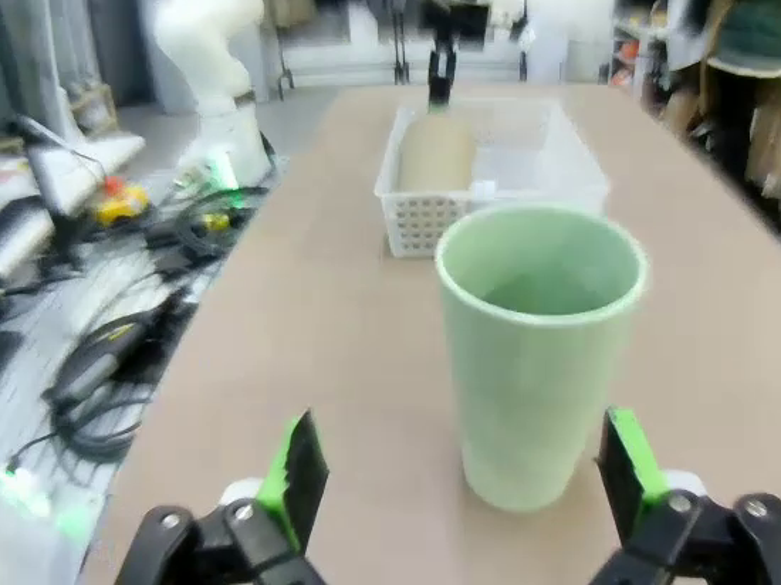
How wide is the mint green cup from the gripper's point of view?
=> 7.3 cm.
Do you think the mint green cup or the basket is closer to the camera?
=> The mint green cup.
